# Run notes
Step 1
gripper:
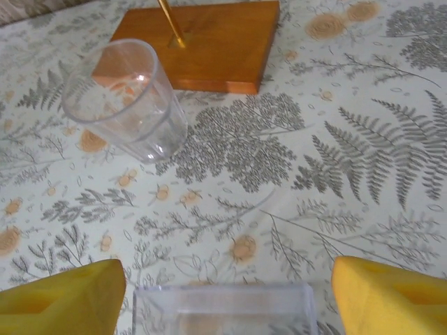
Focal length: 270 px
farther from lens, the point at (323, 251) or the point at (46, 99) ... the point at (46, 99)
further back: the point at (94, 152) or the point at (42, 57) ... the point at (42, 57)
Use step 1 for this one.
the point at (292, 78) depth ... 27.9 centimetres
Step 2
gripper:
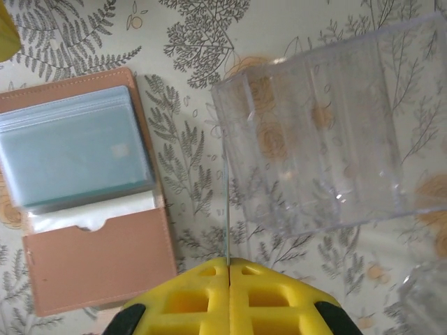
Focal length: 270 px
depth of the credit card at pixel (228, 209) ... 20.9 centimetres
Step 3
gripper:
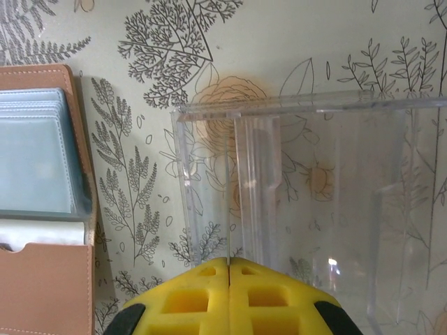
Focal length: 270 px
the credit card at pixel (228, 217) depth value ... 14.8 centimetres
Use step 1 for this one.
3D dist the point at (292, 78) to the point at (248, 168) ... 10.8 centimetres
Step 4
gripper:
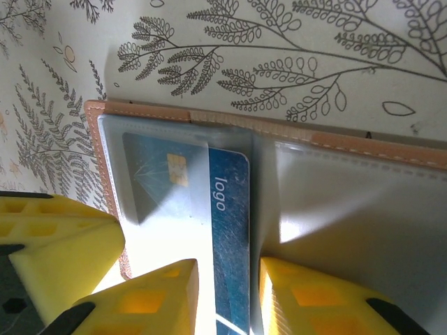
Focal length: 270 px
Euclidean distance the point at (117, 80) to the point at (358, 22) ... 9.1 centimetres
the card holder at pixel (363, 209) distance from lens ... 7.0 centimetres
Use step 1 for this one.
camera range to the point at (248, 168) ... 24.9 centimetres
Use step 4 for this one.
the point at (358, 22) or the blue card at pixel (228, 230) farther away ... the blue card at pixel (228, 230)
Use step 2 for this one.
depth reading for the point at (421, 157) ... 20.9 centimetres
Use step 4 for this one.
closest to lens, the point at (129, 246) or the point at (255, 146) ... the point at (255, 146)
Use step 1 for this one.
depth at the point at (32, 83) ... 38.8 centimetres
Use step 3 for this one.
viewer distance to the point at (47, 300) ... 16.1 centimetres
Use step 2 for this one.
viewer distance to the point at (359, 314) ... 23.0 centimetres
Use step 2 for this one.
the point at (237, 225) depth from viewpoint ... 21.1 centimetres
